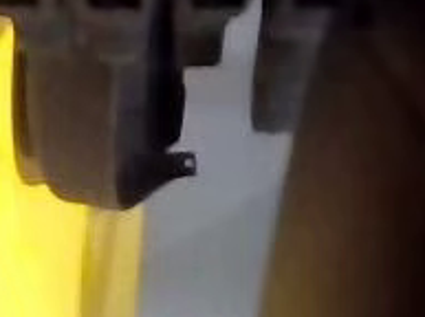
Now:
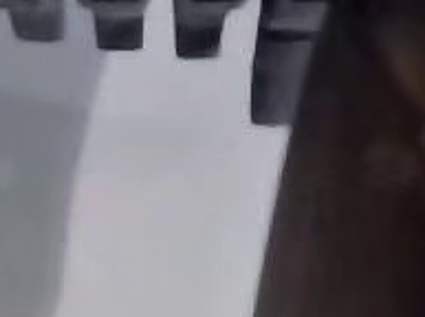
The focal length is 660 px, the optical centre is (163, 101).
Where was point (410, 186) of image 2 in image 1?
on the gripper
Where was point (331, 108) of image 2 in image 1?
on the gripper
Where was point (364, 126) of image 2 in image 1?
on the gripper
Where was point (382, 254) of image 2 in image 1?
on the gripper
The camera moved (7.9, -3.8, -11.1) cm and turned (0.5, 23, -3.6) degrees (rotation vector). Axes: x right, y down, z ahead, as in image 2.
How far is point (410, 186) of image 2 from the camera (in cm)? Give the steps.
In image 1: it moves with the camera, so can't triangulate
Estimated depth ≈ 5.0 cm
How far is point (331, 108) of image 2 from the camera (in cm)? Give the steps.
In image 1: it moves with the camera, so can't triangulate
Estimated depth ≈ 5.7 cm
